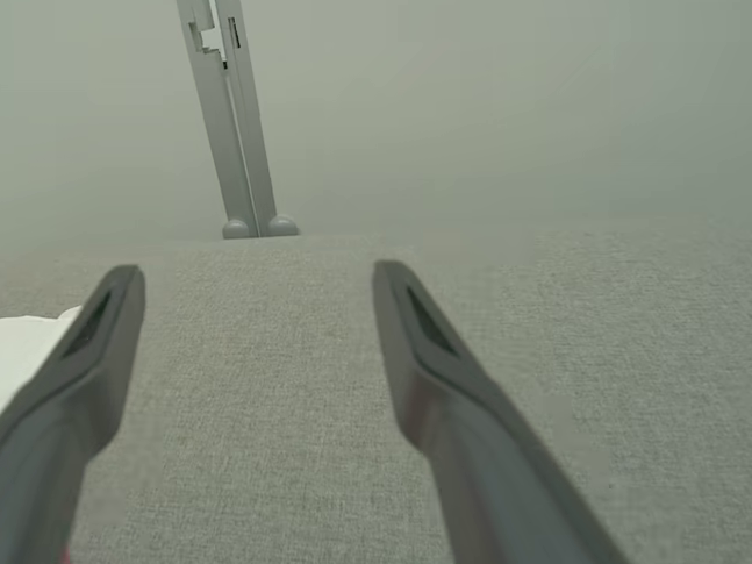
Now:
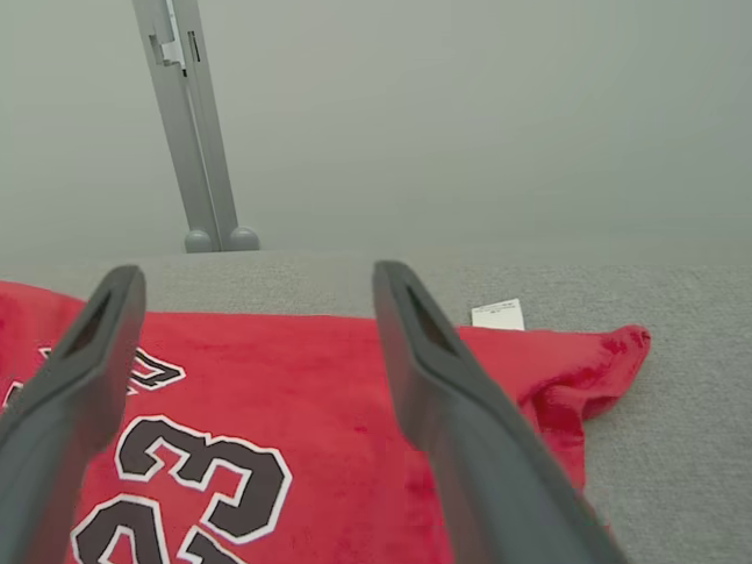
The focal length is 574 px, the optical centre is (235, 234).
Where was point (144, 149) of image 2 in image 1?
[182, 138]
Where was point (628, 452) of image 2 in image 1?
[724, 429]
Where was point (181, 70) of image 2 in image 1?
[221, 59]
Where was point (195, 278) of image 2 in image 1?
[247, 261]
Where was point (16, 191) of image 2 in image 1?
[54, 182]
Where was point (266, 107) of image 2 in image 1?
[307, 94]
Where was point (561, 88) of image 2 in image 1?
[613, 70]
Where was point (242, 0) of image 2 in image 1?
out of view
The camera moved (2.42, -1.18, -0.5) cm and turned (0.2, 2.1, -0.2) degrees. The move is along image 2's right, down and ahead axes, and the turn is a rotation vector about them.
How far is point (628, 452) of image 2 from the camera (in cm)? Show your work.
In image 1: (724, 429)
Lens distortion: too large to triangulate
Depth ≈ 23.7 cm
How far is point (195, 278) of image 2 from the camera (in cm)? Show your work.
In image 1: (247, 261)
Lens distortion: small
Without the rotation = (247, 261) rotated by (-0.2, -2.1, 0.2) degrees = (226, 263)
Shift in x = 226 - 195 = 31 px
Pixels from centre = 226 - 235 = -9 px
Depth = (focal length × move right - pixels from centre × move ahead) / shift = (574 × 2.42 - (-9) × (-0.5)) / 31 = (1389.08 - 4.5) / 31 = 1384.58 / 31 = 44.7 cm
